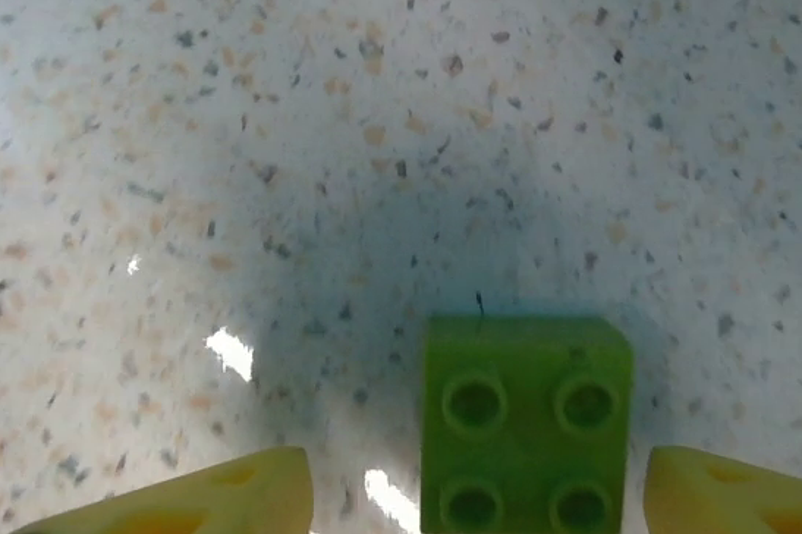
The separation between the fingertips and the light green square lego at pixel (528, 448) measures 13 mm.
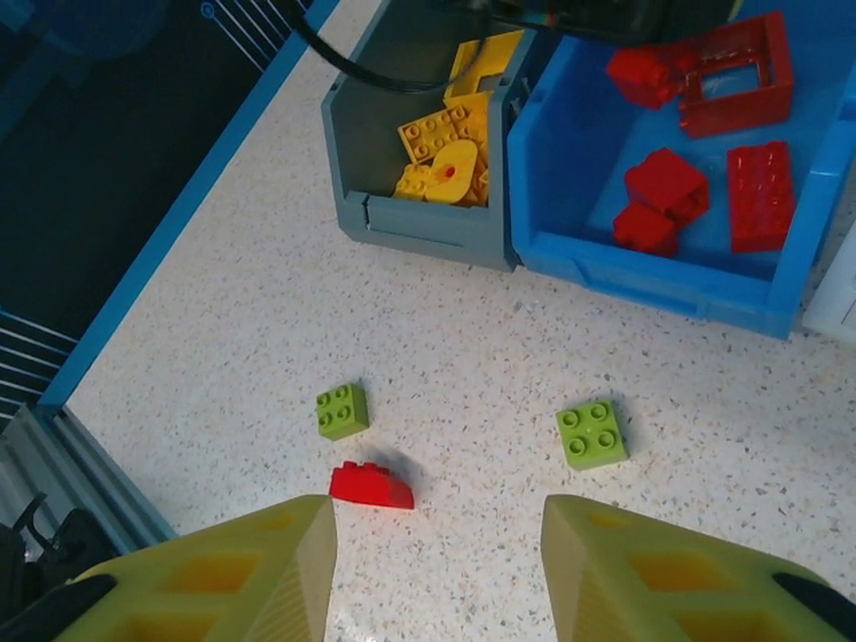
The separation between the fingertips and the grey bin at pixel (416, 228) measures 300 mm.
